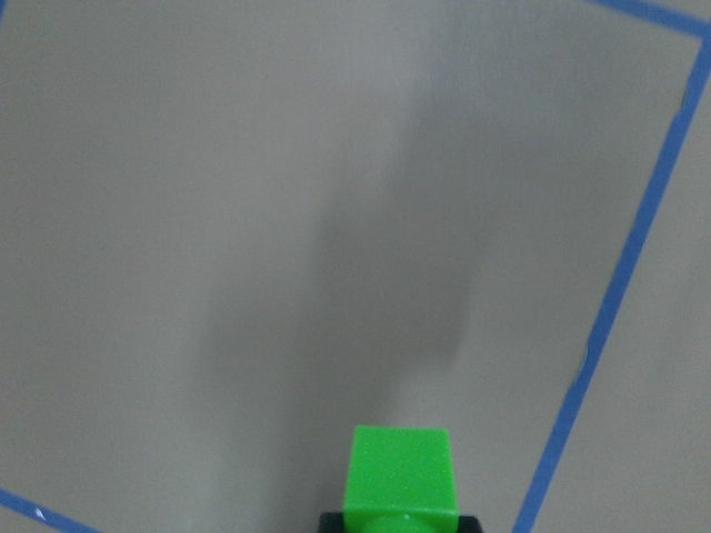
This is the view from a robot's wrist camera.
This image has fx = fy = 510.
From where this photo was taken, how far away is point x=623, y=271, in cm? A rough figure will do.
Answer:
The depth is 29 cm.
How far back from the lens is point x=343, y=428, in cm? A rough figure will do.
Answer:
I'd say 30 cm.
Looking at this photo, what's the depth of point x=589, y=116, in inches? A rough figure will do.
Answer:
Around 11 in.
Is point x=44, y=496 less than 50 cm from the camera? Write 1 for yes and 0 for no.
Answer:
1
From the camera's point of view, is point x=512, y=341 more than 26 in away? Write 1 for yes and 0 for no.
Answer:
0
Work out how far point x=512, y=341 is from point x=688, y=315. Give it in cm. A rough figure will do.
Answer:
Roughly 10 cm.
